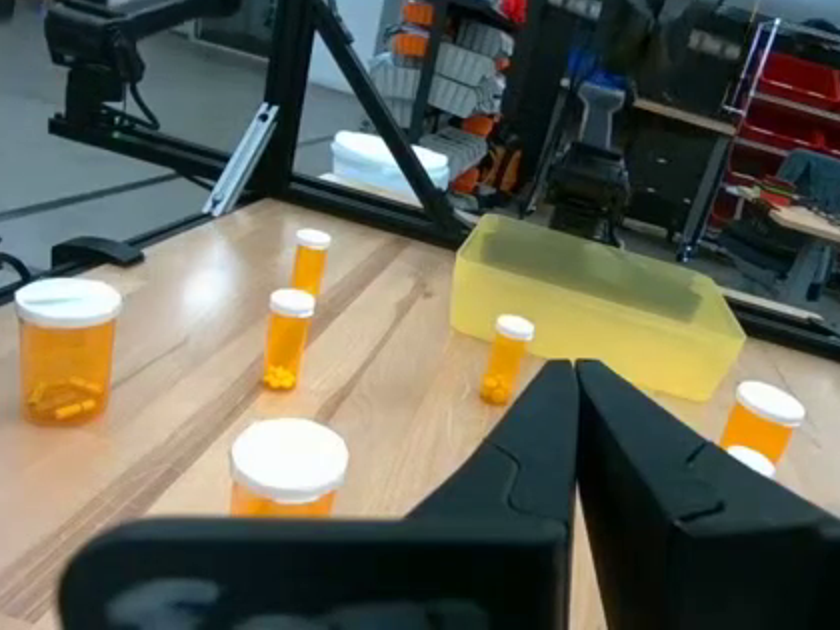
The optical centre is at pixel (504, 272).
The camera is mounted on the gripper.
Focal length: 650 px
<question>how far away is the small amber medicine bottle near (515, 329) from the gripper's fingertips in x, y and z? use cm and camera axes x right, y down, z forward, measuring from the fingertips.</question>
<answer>(-0.6, 2.2, 33.7)</answer>
